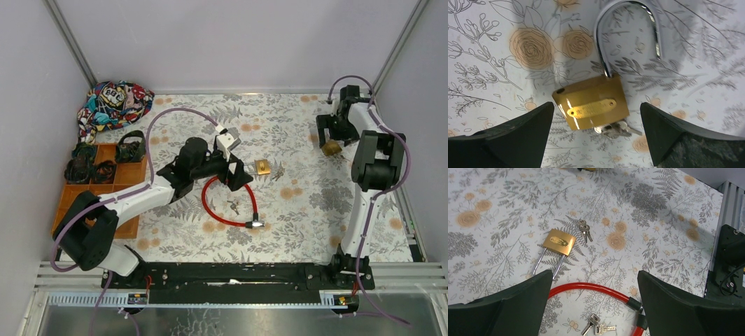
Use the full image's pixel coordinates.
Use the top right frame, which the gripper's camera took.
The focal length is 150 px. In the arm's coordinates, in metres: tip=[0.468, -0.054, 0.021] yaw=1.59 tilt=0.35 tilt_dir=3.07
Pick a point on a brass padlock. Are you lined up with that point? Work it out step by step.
Brass padlock: at (591, 103)
Going straight down, the gripper lands at: (596, 104)
Offset right in the picture ≈ -0.005 m
Offset up in the picture ≈ 0.004 m
Picture right, in the arm's axes = (cos(yaw), sin(yaw)) = (cos(1.59), sin(1.59)) = (-0.019, 1.000)
Picture up, in the arm's axes = (-sin(yaw), cos(yaw)) = (-1.000, -0.019)
Move = offset right * picture right + offset up * picture up = -0.005 * (-0.019, 1.000) + 0.004 * (-1.000, -0.019) = (-0.004, -0.005) m
Target = tip + move = (0.468, -0.054) + (-0.004, -0.005) = (0.464, -0.059) m
Length of the move = sqrt((-0.004)^2 + (-0.005)^2) = 0.006 m
Lined up (within 0.02 m)? 0.006 < 0.02, so yes
